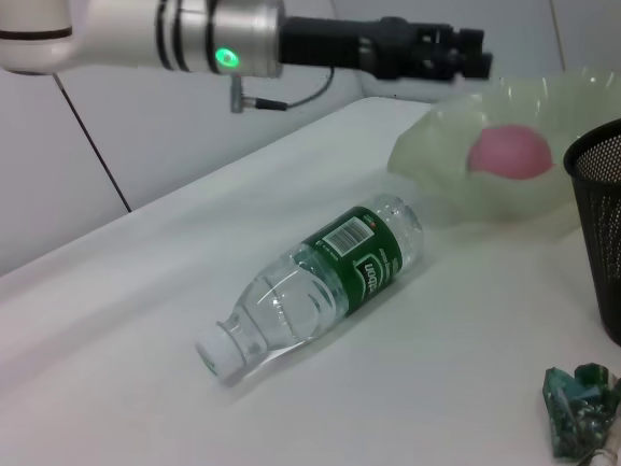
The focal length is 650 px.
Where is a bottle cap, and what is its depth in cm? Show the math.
Pixel: (219, 350)
Opposite edges: (205, 330), (233, 373)
Size in the image = sqrt((233 - 205)^2 + (373 - 330)^2) = 51 px
Actual size ≈ 3.4 cm
Distance from the camera = focal length * actual size / size in the image = 650 * 3.4 / 51 = 43.3 cm
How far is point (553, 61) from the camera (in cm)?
63.1
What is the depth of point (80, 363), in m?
0.54
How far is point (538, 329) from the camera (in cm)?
39.0
